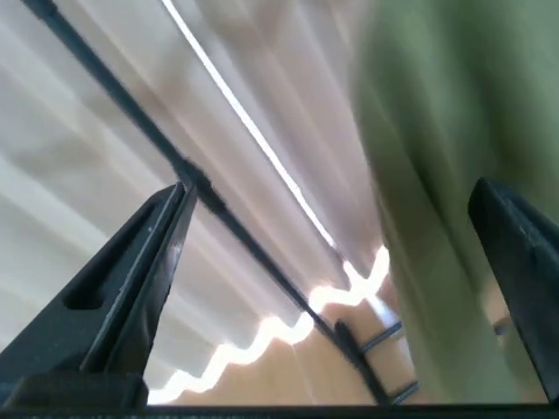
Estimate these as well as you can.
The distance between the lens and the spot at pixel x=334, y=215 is 1.0 m.
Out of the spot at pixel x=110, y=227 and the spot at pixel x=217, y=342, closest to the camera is the spot at pixel x=110, y=227.
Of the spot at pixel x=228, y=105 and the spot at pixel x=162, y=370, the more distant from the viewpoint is the spot at pixel x=162, y=370.
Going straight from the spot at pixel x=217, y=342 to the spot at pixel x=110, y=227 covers 0.6 m.
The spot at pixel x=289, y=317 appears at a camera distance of 1.3 m.
